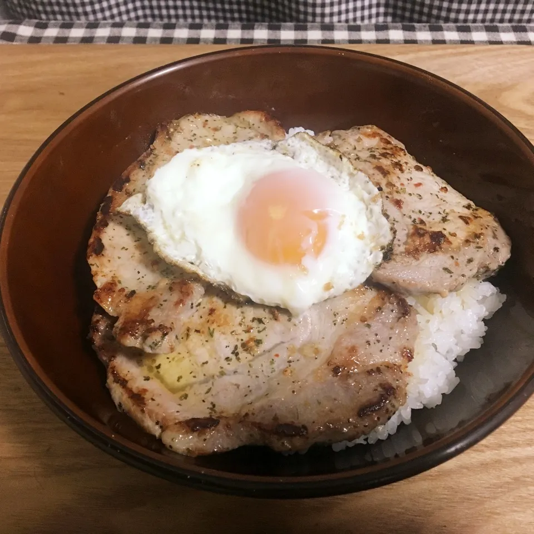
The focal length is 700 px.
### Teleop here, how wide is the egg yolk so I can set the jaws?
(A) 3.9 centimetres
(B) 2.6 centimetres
A

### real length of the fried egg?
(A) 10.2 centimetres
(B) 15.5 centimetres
A

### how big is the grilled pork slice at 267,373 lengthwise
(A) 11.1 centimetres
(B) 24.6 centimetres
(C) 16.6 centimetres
A

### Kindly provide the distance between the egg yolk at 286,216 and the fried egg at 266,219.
0.8 centimetres.

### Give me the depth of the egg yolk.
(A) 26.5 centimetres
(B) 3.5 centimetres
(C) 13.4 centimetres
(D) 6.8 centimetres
A

